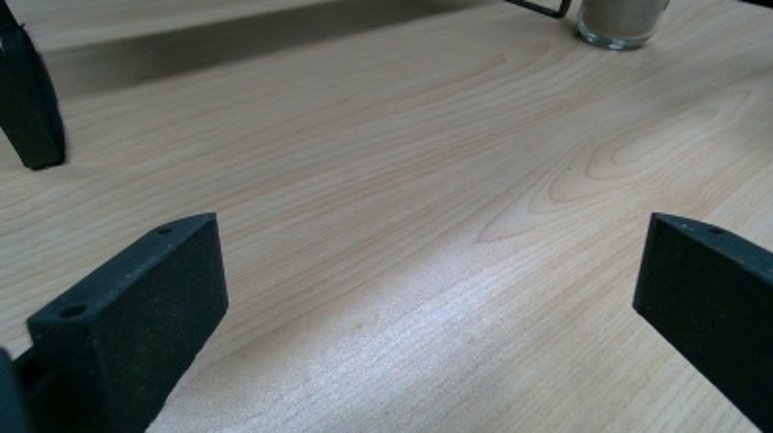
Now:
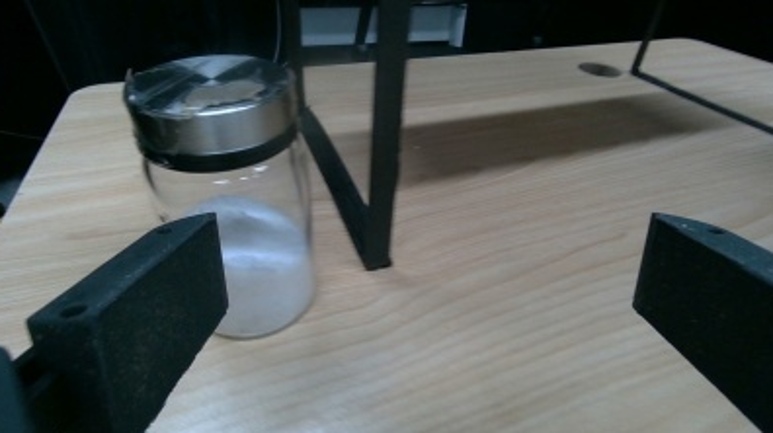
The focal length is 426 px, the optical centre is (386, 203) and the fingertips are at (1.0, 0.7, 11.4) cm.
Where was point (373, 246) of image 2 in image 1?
[30, 140]
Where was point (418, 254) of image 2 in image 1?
[106, 147]
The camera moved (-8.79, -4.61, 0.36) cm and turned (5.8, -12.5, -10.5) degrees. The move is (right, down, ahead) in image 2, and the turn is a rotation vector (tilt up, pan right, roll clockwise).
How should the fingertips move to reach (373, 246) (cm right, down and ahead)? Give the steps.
In image 1: (30, 140)
Lens distortion: small
Corrected for the turn = (30, 140) rotated by (-5.8, 12.5, 10.5) degrees = (179, 142)
Parallax in x = 179 - 373 = -194 px
Pixels from centre = 179 - 386 = -207 px
Depth = (focal length * move right - pixels from centre * move ahead) / parallax = (426 * (-8.79) - (-207) * 0.36) / (-194) = (-3744.54 - (-74.52)) / (-194) = -3670.02 / (-194) = 18.9 cm
Right of the camera = (x - centre x) * depth / focal length = (373 - 386) * 18.9 / 426 = -0.6 cm
Down from the camera = (y - centre y) * depth / focal length = (246 - 203) * 18.9 / 426 = 1.9 cm
From the fingertips = (right, down, depth) - fingertips = (-0.6, 1.9, 18.9) - (1.0, 0.7, 11.4) = (-1.6, 1.2, 7.5) cm
Is that point where the fingertips would close? no
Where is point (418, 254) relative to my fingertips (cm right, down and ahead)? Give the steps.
In image 1: (106, 147)
Lens distortion: small
Corrected for the turn = (106, 147) rotated by (-5.8, 12.5, 10.5) degrees = (235, 158)
Parallax in x = 235 - 418 = -183 px
Pixels from centre = 235 - 386 = -151 px
Depth = (focal length * move right - pixels from centre * move ahead) / parallax = (426 * (-8.79) - (-151) * 0.36) / (-183) = (-3744.54 - (-54.36)) / (-183) = -3690.18 / (-183) = 20.2 cm
Right of the camera = (x - centre x) * depth / focal length = (418 - 386) * 20.2 / 426 = 1.5 cm
Down from the camera = (y - centre y) * depth / focal length = (254 - 203) * 20.2 / 426 = 2.4 cm
From the fingertips = (right, down, depth) - fingertips = (1.5, 2.4, 20.2) - (1.0, 0.7, 11.4) = (0.5, 1.7, 8.8) cm
Is that point where the fingertips would close? no
